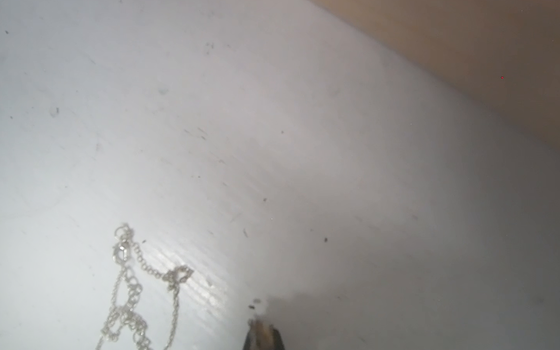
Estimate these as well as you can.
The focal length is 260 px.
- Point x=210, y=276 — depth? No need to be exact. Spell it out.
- Ninety-four millimetres.
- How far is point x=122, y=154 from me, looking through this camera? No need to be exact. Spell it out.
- Ninety-four millimetres.
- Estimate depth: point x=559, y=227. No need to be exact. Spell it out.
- Eighty-eight millimetres.
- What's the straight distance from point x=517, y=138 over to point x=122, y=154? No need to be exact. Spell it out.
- One hundred thirty-two millimetres.
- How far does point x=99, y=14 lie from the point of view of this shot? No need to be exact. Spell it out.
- Ninety-three millimetres.
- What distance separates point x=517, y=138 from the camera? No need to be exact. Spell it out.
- Eighty-eight millimetres.
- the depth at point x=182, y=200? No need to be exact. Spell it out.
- Ninety-four millimetres.
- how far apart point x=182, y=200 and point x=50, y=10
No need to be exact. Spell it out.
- Eighty-one millimetres.
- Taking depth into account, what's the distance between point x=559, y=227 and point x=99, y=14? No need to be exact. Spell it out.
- One hundred sixty-seven millimetres.
